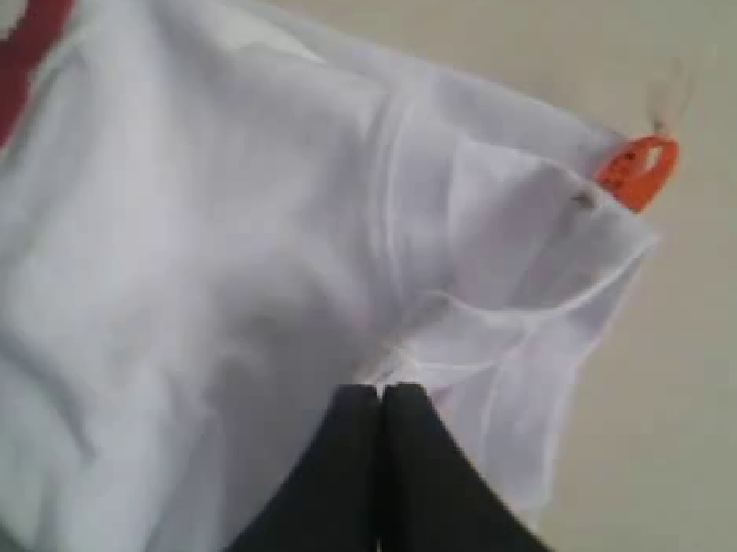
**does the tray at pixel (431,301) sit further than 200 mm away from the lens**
I don't see the tray anywhere in the frame.

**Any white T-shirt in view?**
Yes

